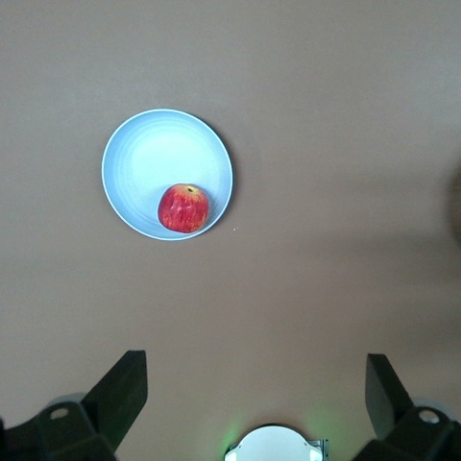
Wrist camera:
Prompt: Along a one-metre shelf, which could you line up more of, end to end: the blue plate at (163,148) or the apple?
Response: the apple

Prompt: Would a sleeve tailored to the apple be too loose on the blue plate at (163,148)?
Response: no

